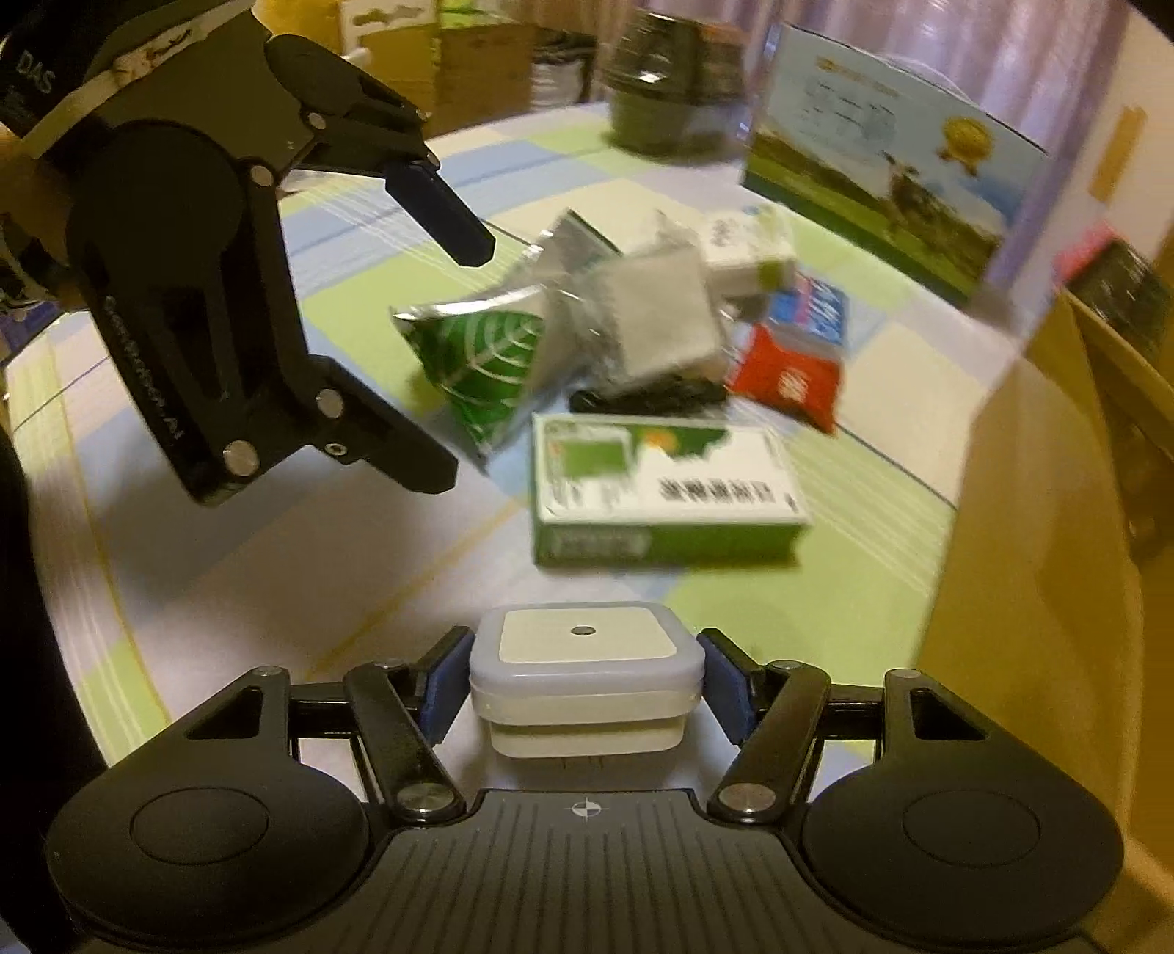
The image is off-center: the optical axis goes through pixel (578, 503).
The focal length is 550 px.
Query: Give the 3D coordinates of the white plug-in night light relative to the camera origin, in inches, with the axis convention x right, y up, z backward.
Result: (0.0, -1.4, -4.3)
Query: Using the camera axes x right, y up, z backward, what are the x, y, z coordinates of the red packet in inches?
Result: (4.4, 2.8, -11.0)
